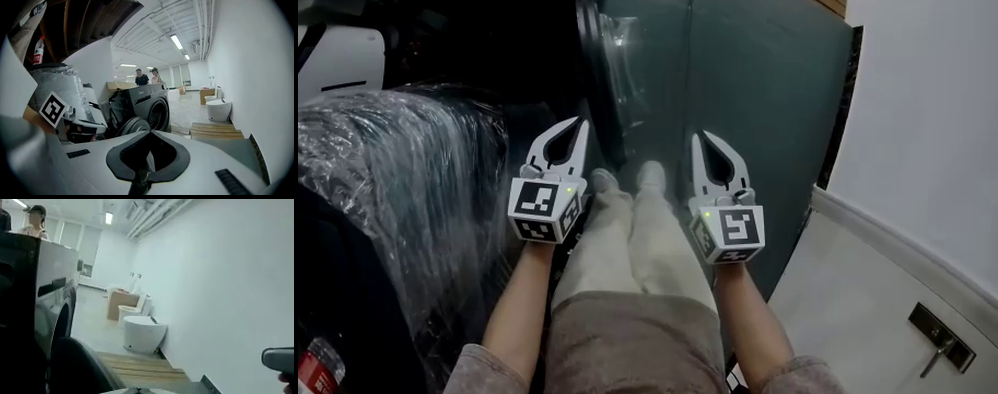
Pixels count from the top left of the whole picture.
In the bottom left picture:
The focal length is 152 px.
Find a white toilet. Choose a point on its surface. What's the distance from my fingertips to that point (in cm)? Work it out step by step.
Where the fingertips would meet: pixel (145, 386), depth: about 11.0 cm
White toilet: pixel (140, 331), depth: about 209.3 cm
Forward = object depth - fingertip depth = 209.3 - 11.0 = 198.3 cm
Right of the fingertips: about 6.8 cm
Down from the fingertips: about 15.1 cm
Total distance = sqrt(forward^2 + right^2 + down^2) = sqrt(198.3^2 + 6.8^2 + 15.1^2) = 199.0 cm
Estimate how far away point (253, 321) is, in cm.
101.8
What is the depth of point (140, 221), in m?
3.713
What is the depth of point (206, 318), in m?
1.531
